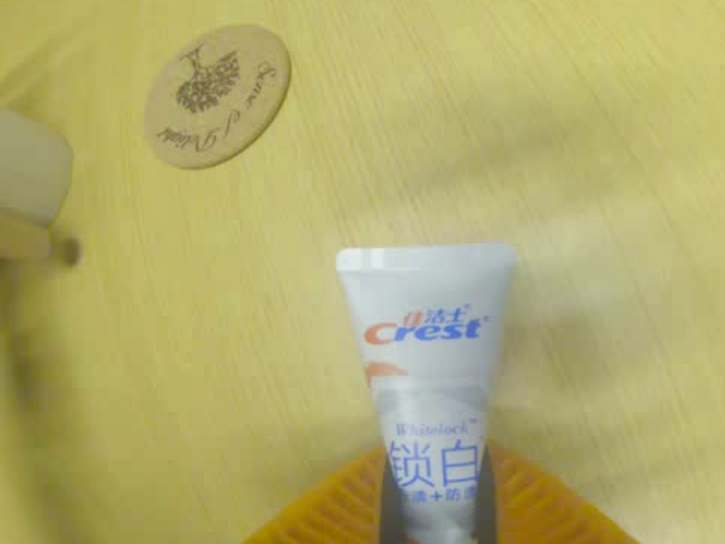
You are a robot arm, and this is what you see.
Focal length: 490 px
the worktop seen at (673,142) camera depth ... 167 mm
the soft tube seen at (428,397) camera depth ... 119 mm
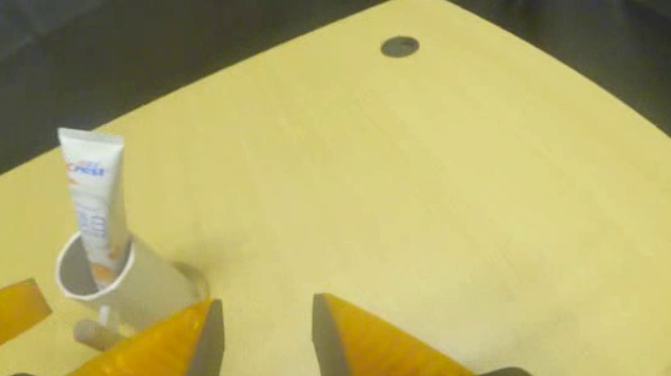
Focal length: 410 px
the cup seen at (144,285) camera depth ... 257 mm
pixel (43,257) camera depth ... 394 mm
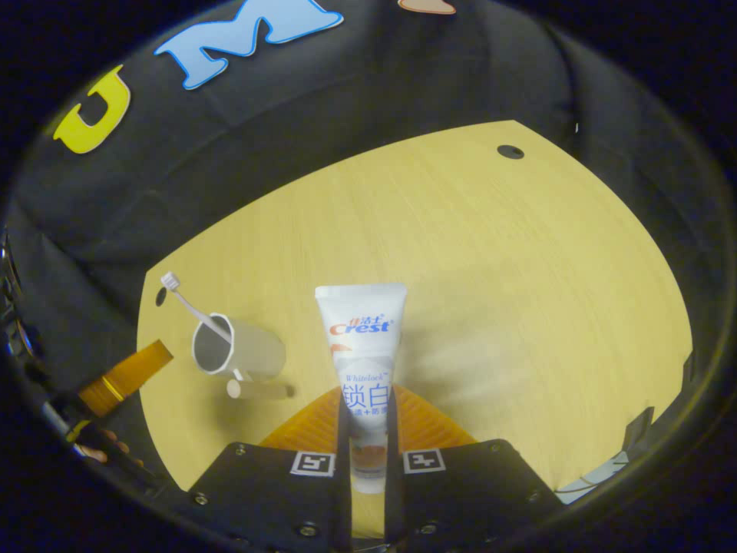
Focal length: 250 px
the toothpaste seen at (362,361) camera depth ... 114 mm
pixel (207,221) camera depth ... 554 mm
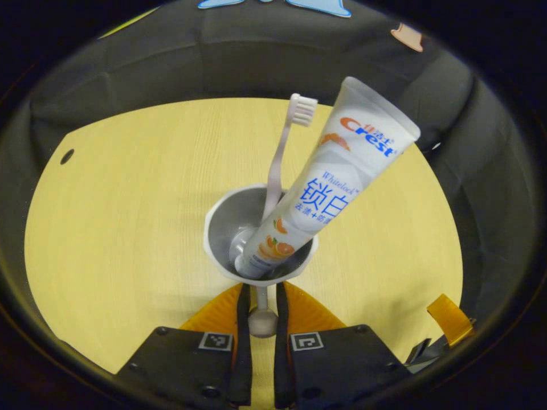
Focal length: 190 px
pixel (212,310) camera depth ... 96 mm
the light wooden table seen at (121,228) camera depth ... 190 mm
